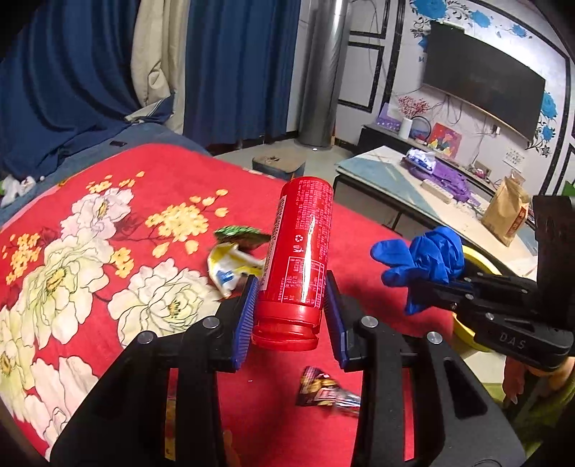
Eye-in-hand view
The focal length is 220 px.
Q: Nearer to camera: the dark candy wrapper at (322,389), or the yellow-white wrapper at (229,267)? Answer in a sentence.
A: I'd say the dark candy wrapper.
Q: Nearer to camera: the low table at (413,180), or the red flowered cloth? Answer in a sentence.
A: I'd say the red flowered cloth.
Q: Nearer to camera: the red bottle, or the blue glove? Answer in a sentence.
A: I'd say the red bottle.
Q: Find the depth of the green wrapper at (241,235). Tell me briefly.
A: 187 millimetres or so.
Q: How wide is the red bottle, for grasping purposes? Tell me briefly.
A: 31 millimetres wide.
